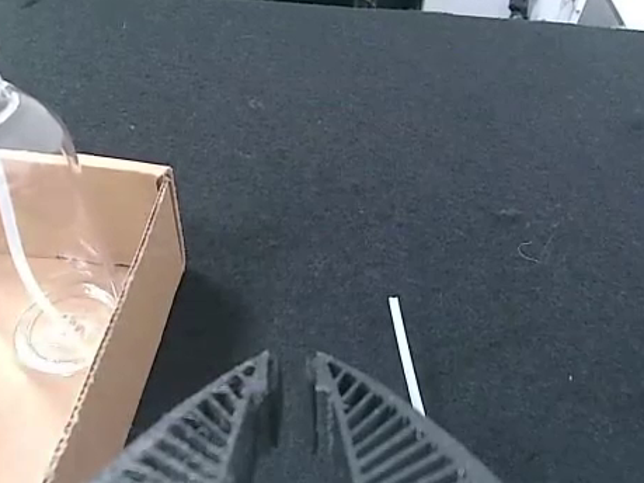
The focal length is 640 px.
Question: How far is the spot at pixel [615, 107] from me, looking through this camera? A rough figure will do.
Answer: Roughly 37 centimetres from the viewpoint.

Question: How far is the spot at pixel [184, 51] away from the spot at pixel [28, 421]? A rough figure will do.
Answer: The distance is about 25 centimetres.

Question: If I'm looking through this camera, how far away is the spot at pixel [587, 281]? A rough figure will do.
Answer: Somewhere near 28 centimetres.

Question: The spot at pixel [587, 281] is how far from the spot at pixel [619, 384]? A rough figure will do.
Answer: About 5 centimetres.

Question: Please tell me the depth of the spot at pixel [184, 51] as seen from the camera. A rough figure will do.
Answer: Somewhere near 40 centimetres.

